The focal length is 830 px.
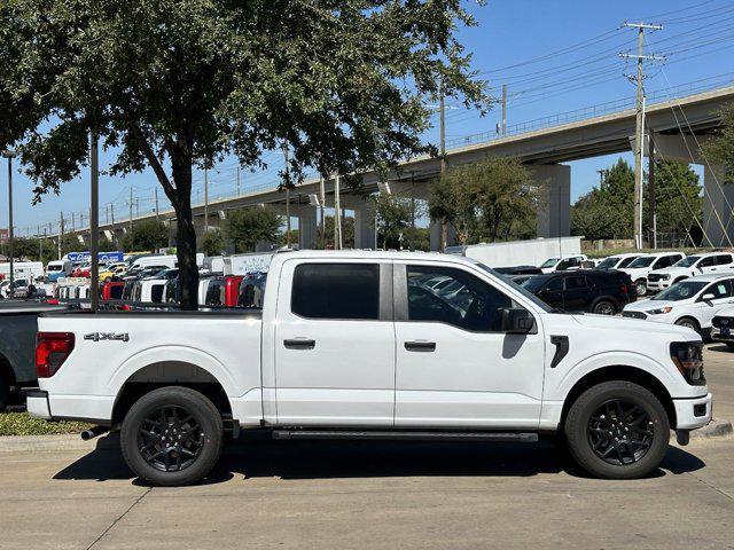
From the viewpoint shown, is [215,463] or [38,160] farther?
[38,160]

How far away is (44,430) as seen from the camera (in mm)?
8922

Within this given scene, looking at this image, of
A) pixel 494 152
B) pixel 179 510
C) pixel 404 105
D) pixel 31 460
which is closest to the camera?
pixel 179 510

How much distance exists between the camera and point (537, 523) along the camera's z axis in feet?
19.5

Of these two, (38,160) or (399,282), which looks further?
(38,160)

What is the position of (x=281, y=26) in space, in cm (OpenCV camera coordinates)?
(-101, -294, 986)

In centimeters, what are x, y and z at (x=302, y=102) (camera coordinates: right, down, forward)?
(-70, -188, 905)

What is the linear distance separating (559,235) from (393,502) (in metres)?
66.0

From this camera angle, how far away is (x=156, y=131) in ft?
32.7

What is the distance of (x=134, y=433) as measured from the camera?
693 centimetres

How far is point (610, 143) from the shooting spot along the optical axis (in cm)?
6794

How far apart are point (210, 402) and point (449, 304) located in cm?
218

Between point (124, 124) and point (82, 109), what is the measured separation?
106 centimetres

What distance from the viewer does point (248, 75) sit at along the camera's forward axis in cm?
934

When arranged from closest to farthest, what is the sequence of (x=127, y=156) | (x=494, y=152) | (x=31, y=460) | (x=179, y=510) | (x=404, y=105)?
(x=179, y=510)
(x=31, y=460)
(x=404, y=105)
(x=127, y=156)
(x=494, y=152)

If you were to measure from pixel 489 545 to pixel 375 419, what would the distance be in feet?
5.50

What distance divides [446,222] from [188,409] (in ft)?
185

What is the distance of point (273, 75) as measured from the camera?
9047 mm

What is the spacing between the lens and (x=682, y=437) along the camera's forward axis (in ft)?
23.4

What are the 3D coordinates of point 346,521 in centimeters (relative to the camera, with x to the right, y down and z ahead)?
(-15, 179, 603)

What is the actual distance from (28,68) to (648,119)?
5831cm

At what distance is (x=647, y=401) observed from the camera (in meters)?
6.92

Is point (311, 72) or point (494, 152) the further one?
point (494, 152)
